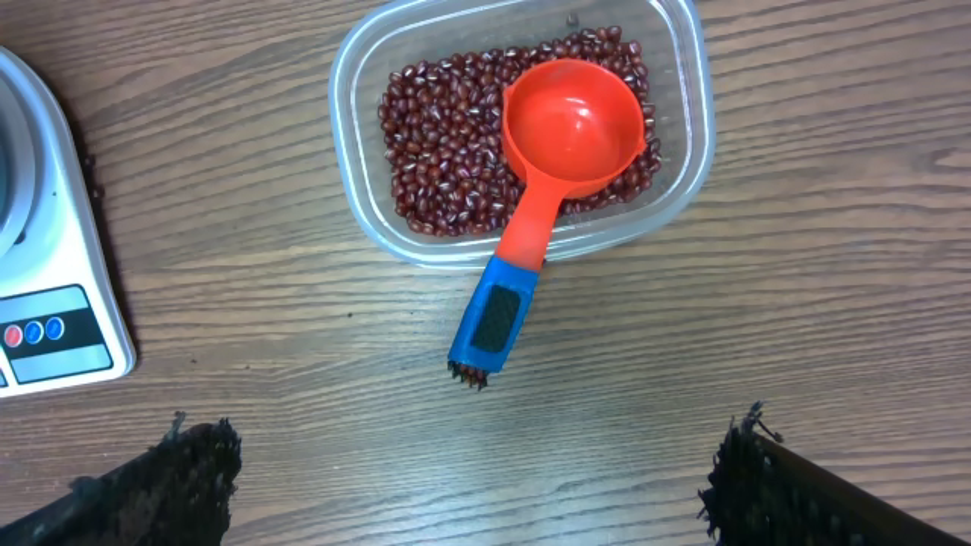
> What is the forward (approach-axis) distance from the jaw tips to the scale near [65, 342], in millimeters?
181
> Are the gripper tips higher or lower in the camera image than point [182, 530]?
higher
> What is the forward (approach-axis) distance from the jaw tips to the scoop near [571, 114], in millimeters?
180
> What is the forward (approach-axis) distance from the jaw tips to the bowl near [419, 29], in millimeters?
170
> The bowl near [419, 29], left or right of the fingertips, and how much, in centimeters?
left by 2.9
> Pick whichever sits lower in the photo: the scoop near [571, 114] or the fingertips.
the fingertips
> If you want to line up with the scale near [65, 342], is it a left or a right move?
left
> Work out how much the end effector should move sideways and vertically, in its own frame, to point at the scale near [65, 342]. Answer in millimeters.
left by 257, then down by 94
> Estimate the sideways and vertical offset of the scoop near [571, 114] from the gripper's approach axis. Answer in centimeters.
right by 4.3, then up by 4.0
